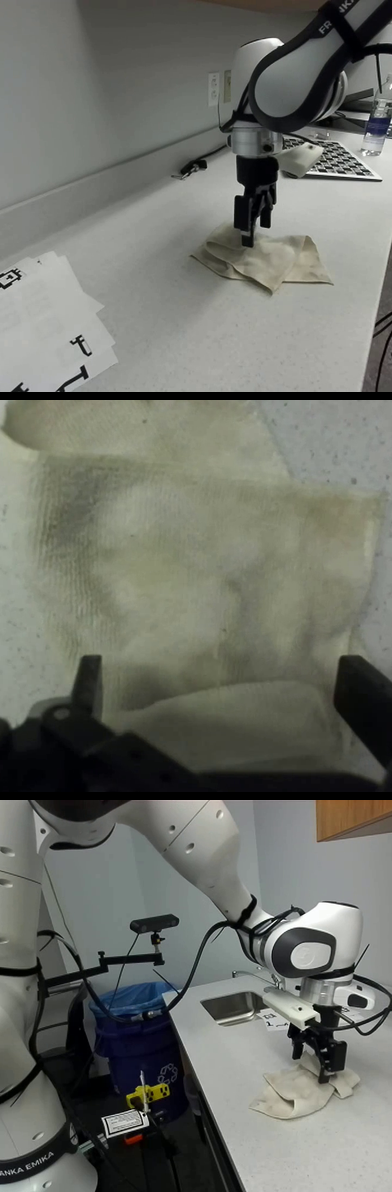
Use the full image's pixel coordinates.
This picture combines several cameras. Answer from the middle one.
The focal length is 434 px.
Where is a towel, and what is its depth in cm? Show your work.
Pixel: (202, 572)
Endpoints: (26, 585), (369, 585)
Apparent size = 369 - 26 = 343 px
Physical size ≈ 15.3 cm
Depth = focal length × physical size / apparent size = 434 × 15.3 / 343 = 19.4 cm
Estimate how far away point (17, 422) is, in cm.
17.6
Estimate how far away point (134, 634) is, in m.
0.188
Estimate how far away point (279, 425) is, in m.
0.191
